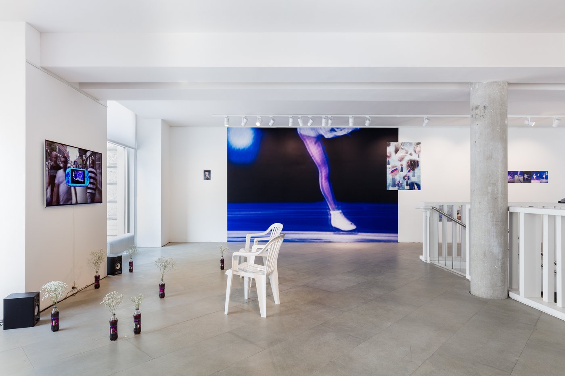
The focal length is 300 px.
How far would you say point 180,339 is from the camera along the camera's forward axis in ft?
9.69

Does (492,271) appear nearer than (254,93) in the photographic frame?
Yes

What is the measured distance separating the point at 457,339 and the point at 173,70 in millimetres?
4448

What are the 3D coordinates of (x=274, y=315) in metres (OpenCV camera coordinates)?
(-0.10, 1.50, 3.54)

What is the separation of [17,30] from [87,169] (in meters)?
1.91

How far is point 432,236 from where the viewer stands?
6.32 metres

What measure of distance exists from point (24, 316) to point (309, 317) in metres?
3.10

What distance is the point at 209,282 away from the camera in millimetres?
4875

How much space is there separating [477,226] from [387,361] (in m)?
2.62

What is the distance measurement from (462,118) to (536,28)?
4.25 meters

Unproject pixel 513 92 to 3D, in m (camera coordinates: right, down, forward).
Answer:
(3.59, -1.49, 4.67)

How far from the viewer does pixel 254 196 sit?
8688 millimetres

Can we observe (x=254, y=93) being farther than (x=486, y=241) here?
Yes

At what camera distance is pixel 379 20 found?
3.49 m

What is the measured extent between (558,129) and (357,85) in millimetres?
7650

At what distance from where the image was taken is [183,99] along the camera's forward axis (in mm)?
5242

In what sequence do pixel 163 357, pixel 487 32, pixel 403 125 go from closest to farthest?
1. pixel 163 357
2. pixel 487 32
3. pixel 403 125

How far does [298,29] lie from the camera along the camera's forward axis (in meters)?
3.69

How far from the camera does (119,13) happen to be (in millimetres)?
3330

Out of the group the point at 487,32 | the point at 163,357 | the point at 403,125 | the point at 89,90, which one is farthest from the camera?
the point at 403,125

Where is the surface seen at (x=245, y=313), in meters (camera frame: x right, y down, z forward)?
(-0.44, 1.50, 3.59)

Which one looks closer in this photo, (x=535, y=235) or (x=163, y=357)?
(x=163, y=357)

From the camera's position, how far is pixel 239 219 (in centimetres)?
865
